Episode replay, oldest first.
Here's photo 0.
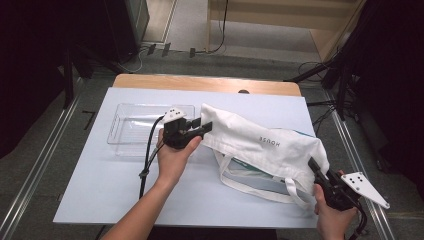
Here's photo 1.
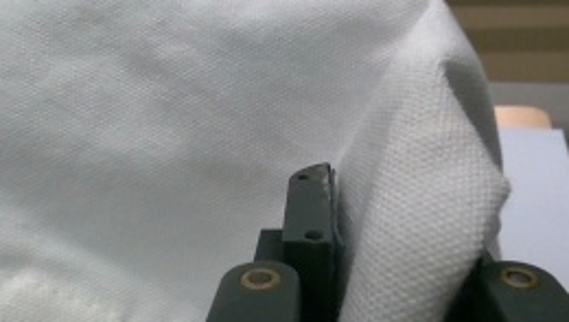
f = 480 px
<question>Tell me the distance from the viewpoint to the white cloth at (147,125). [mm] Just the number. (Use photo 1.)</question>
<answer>157</answer>
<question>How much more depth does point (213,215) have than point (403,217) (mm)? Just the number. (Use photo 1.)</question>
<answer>83</answer>
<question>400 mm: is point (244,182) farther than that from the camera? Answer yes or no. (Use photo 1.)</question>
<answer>No.</answer>
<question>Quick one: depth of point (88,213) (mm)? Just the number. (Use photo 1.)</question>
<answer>165</answer>
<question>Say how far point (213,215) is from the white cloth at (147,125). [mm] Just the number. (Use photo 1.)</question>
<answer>35</answer>
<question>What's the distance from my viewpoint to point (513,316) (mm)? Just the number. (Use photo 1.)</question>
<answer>60</answer>
